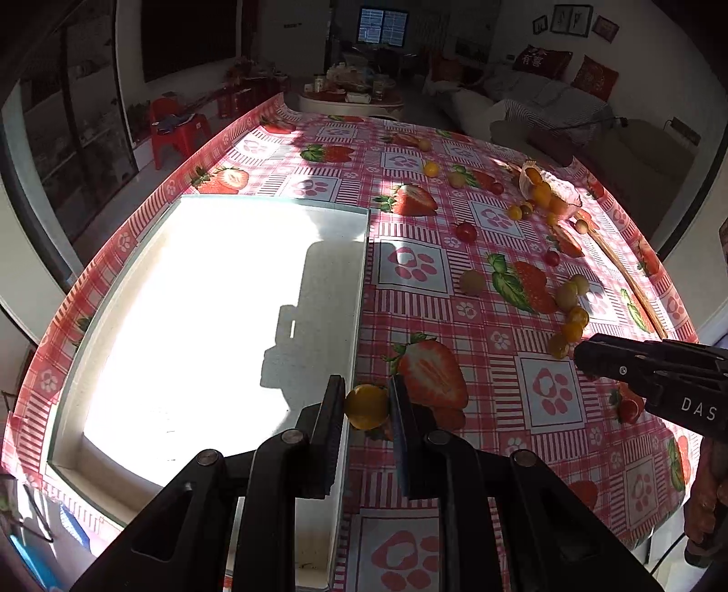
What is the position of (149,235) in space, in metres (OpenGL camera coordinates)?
(-0.203, 0.071, -0.197)

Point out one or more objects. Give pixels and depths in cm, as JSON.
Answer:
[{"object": "white tray", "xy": [355, 318], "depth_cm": 20.4}, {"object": "yellow cherry tomato", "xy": [366, 406], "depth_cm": 10.8}]

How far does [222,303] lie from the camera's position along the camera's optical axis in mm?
204

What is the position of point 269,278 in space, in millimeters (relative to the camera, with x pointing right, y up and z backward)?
(-82, 27, -226)

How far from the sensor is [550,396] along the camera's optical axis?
0.192 metres

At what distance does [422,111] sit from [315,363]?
3162 millimetres

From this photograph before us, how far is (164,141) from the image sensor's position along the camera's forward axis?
127.9cm

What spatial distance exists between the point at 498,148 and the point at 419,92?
379.5 cm

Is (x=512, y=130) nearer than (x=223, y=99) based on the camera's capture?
Yes

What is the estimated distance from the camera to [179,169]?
0.242 meters

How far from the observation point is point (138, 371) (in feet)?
0.513

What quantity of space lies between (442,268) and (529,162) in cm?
43.7

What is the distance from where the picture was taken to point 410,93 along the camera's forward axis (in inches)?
121.12

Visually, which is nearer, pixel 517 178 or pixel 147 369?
pixel 147 369

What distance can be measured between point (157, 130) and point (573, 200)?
7.252 ft

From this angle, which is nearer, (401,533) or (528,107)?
(401,533)

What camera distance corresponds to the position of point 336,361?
0.622ft

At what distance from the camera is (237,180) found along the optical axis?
0.326 m
